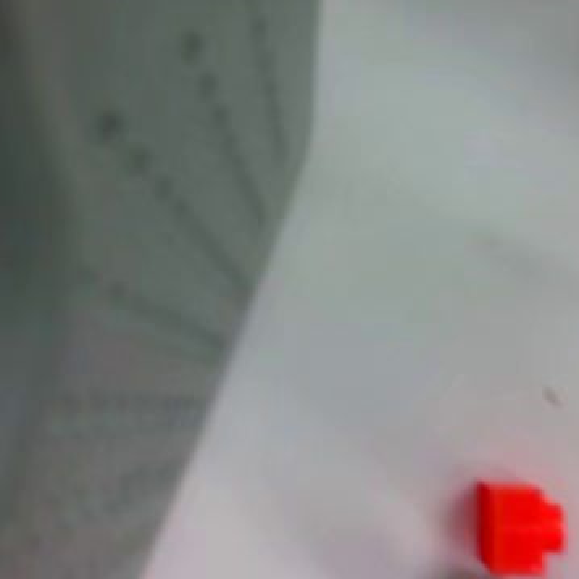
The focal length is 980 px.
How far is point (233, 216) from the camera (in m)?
0.134
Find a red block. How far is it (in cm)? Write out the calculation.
Location: (516, 526)
Edges: (476, 529), (566, 529)
Size in the image = 566 - 476 = 90 px
True size ≈ 1.6 cm
Depth = focal length × true size / size in the image = 980 × 1.6 / 90 = 17.4 cm
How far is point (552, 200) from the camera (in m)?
0.198
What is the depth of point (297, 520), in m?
0.192
